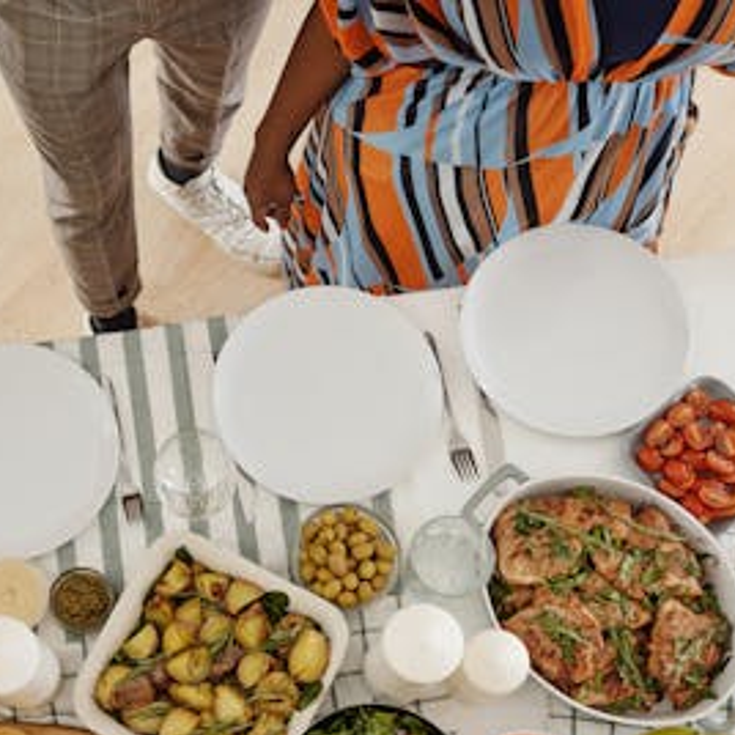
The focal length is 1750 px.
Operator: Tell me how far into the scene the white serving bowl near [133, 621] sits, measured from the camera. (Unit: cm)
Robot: Roughly 195.7 cm.
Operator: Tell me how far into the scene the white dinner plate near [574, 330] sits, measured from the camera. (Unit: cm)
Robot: Roughly 211.2 cm.
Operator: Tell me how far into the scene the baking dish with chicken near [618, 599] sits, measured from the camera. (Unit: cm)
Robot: Roughly 195.0 cm.
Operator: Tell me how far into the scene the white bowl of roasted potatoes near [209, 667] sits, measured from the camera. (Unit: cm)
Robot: Roughly 191.7 cm.
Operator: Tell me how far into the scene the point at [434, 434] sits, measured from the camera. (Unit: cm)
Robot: Roughly 208.1 cm.
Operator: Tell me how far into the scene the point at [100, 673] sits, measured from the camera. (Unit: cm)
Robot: Roughly 193.2 cm.
